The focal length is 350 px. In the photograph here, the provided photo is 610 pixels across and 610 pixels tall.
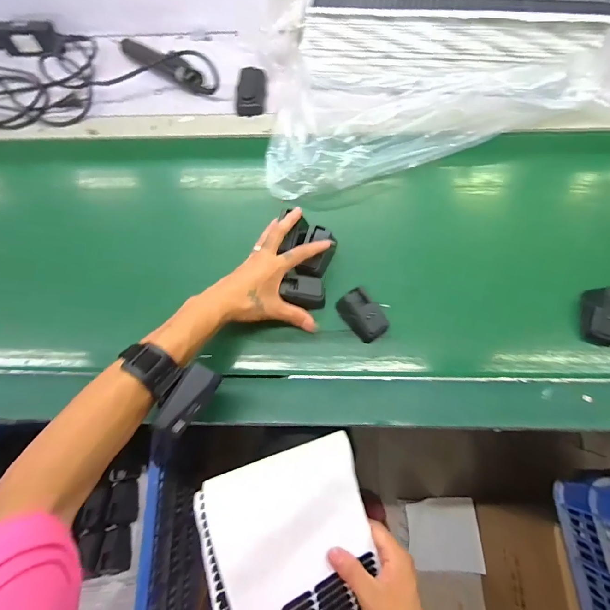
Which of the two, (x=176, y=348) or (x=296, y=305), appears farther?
(x=296, y=305)

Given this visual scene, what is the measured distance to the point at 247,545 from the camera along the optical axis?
39.4cm

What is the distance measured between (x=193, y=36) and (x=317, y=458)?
811mm

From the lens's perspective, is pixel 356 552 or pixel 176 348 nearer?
pixel 176 348

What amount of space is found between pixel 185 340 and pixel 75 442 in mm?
125

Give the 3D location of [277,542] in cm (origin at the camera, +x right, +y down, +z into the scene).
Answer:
(-3.0, 26.1, 40.2)

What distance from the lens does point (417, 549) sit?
93.4cm

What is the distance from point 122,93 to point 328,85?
0.360 m

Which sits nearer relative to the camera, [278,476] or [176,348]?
[176,348]

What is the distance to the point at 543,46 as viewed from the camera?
1.623 feet

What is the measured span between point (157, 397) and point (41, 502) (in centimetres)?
10.8

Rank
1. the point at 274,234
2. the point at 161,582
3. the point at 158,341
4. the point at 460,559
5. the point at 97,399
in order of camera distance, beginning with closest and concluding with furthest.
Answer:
the point at 97,399 → the point at 158,341 → the point at 274,234 → the point at 161,582 → the point at 460,559

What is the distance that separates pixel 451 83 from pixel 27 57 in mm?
825

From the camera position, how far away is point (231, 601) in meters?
0.380

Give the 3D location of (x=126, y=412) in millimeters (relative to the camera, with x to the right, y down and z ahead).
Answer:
(-160, 96, 328)

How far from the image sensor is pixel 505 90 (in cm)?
50.3

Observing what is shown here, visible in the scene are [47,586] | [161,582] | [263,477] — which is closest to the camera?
[47,586]

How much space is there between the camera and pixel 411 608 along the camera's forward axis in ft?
1.200

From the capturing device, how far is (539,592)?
25.98 inches

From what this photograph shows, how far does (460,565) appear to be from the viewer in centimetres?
91.7

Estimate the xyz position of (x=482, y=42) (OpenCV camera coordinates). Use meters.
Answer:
(0.275, -0.408, 0.528)

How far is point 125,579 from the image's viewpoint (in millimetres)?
646

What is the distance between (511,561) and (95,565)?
808 millimetres
